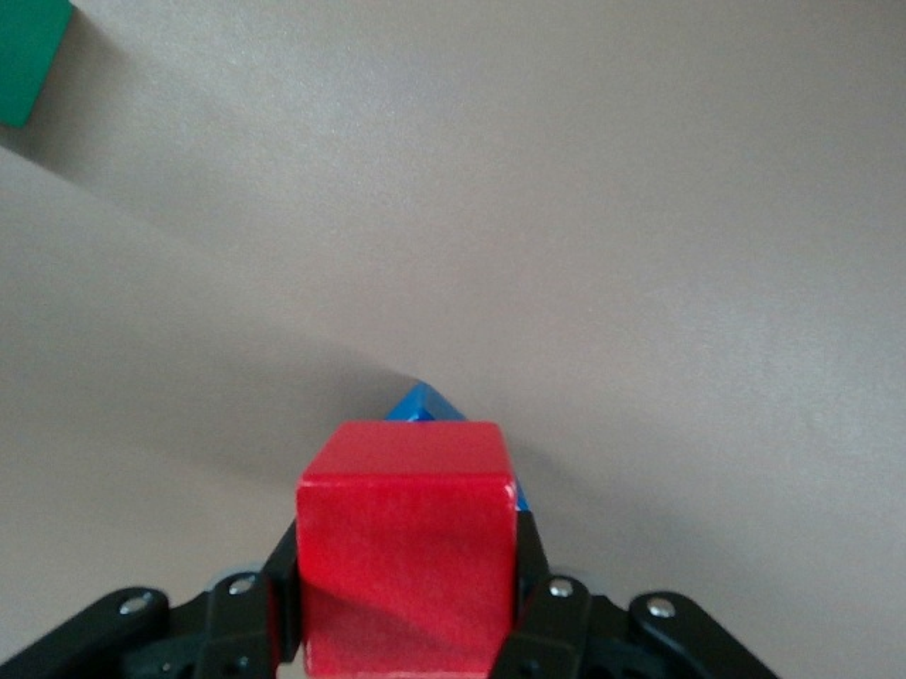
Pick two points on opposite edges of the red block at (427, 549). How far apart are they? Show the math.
Physical span: about 4.9 cm
Opposite edges: (299, 549), (514, 549)
Span in the image = 514 - 299 = 215 px
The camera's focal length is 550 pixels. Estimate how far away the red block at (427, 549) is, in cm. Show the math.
Depth = focal length * physical span / span in the image = 550 * 4.9 / 215 = 12.5 cm
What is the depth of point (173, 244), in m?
0.206
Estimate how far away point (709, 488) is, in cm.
22.4
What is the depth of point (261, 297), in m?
0.209
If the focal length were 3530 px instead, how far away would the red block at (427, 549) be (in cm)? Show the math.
Depth = focal length * physical span / span in the image = 3530 * 4.9 / 215 = 80.5 cm
